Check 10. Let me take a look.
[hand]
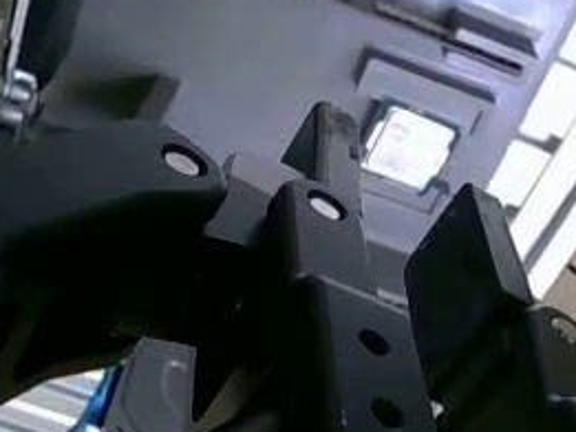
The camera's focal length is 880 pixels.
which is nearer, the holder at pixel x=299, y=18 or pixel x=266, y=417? pixel x=266, y=417
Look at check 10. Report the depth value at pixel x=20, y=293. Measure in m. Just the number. 0.092
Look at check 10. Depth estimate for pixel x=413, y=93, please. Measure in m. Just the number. 0.359
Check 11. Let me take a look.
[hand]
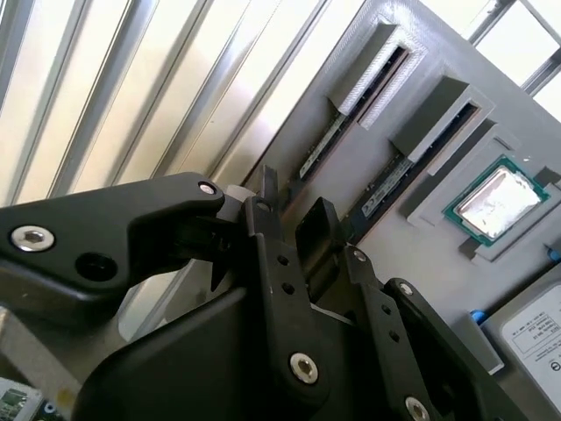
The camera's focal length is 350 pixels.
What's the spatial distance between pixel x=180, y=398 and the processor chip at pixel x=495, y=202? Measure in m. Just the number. 0.166
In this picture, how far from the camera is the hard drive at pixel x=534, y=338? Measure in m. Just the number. 0.185
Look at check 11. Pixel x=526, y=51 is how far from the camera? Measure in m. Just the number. 0.150
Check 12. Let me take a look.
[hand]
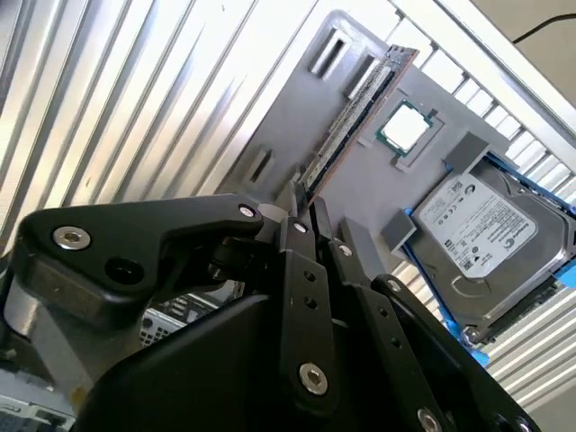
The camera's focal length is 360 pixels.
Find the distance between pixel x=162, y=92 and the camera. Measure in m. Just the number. 0.306
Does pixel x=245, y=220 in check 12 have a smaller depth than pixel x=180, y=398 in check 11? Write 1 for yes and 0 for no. 0
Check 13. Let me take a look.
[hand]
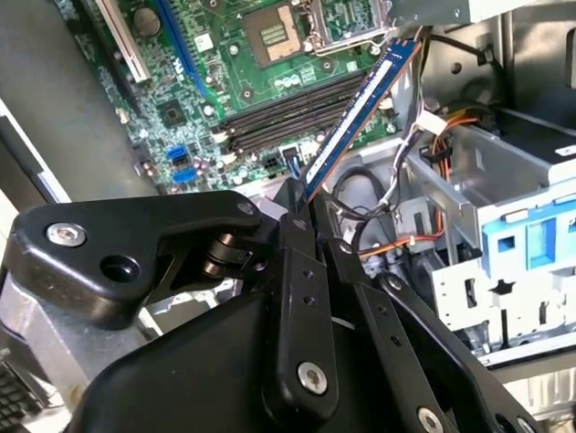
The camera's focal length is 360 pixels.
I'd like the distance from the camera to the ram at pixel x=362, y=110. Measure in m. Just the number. 0.141
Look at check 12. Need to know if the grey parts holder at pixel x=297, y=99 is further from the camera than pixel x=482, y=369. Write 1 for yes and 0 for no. 1
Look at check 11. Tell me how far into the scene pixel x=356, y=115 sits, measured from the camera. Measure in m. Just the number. 0.131
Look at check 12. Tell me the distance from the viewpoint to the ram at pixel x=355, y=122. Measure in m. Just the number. 0.139
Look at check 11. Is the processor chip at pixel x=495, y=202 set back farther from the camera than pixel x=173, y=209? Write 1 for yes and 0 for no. 1
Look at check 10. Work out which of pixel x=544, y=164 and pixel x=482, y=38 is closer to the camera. pixel x=482, y=38
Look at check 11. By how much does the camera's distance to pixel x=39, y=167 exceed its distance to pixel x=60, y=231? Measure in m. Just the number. 0.106
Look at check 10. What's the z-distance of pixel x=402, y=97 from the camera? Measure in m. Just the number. 0.360
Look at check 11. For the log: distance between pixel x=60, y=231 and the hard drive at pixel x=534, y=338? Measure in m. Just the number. 0.225
